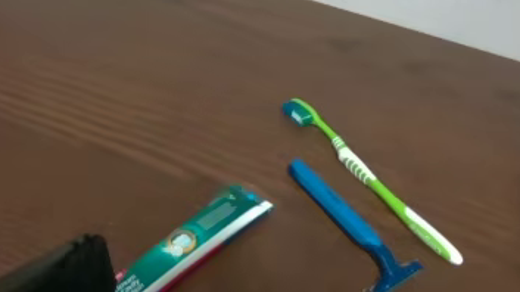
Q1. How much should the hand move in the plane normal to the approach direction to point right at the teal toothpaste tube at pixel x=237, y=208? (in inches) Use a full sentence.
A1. To line the gripper up with the teal toothpaste tube at pixel x=237, y=208 in its own frame, it should move 2.2in left and 5.0in down.

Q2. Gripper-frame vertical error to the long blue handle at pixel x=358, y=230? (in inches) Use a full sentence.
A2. In the gripper frame, the vertical correction needed to align with the long blue handle at pixel x=358, y=230 is 5.5in down.

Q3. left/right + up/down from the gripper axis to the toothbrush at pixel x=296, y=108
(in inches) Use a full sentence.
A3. The sideways and vertical offset from the gripper's axis to the toothbrush at pixel x=296, y=108 is 1.0in left and 4.7in down.

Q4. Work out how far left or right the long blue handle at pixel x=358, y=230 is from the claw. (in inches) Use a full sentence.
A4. Relative to the jaws, the side-to-side position of the long blue handle at pixel x=358, y=230 is 0.8in right.

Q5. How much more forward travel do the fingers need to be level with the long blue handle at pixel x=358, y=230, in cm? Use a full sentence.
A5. Along where the gripper points, the separation between its tips and the long blue handle at pixel x=358, y=230 is 15.9cm.

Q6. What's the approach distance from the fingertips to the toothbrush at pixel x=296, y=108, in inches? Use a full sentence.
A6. Moving straight along its axis, the tool tip reaches the level of the toothbrush at pixel x=296, y=108 after 11.1in.

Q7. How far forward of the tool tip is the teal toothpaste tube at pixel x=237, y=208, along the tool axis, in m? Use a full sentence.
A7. The approach depth from the fingertips to the teal toothpaste tube at pixel x=237, y=208 is about 0.162m.

